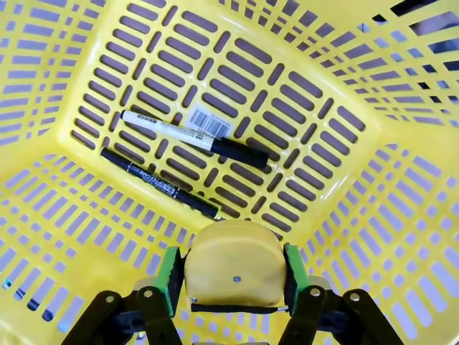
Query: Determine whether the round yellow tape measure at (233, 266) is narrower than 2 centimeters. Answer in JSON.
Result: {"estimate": false}
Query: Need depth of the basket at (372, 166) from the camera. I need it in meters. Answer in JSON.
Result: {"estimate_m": 0.209}
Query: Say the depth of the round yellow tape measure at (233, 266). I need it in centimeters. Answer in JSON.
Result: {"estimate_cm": 12.1}
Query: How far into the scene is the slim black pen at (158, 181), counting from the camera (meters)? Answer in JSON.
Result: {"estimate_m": 0.238}
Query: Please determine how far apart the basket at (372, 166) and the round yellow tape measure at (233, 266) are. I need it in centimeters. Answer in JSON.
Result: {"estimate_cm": 16.3}
